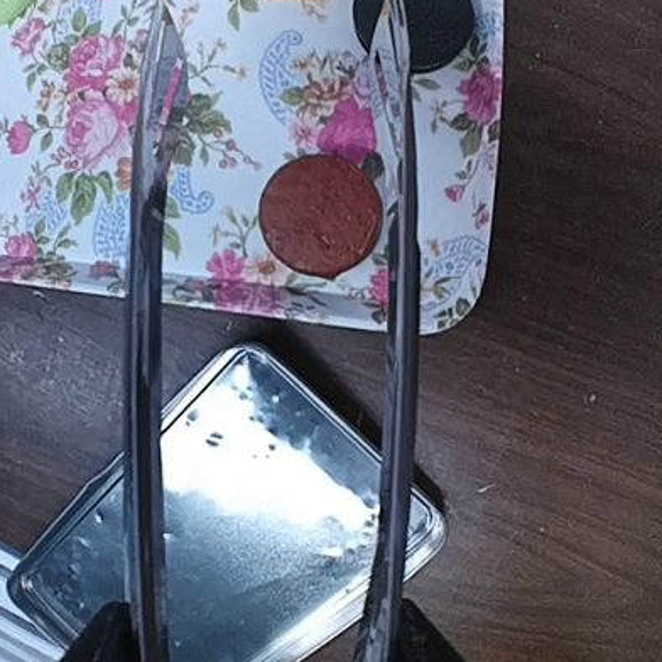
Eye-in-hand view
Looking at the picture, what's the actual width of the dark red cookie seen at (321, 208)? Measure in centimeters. 4.4
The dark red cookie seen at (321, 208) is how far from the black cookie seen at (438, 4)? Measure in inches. 3.6
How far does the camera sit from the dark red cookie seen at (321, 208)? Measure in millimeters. 198
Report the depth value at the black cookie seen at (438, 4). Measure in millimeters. 185
